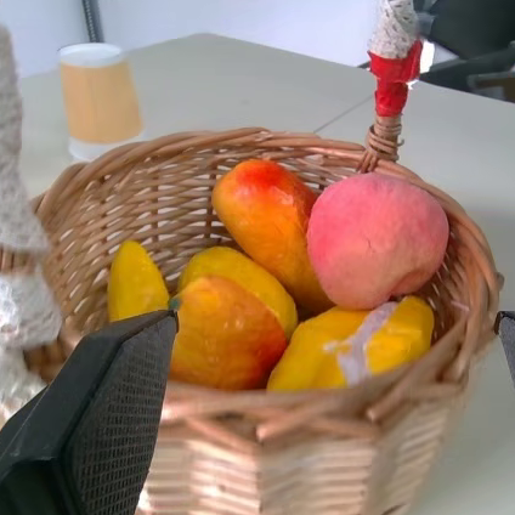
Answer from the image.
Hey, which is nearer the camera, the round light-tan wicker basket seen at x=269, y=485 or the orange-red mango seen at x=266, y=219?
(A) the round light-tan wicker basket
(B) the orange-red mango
(A)
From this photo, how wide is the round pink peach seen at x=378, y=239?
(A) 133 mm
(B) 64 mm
(B)
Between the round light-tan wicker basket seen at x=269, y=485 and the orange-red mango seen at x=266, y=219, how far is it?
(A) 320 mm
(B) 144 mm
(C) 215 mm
(B)
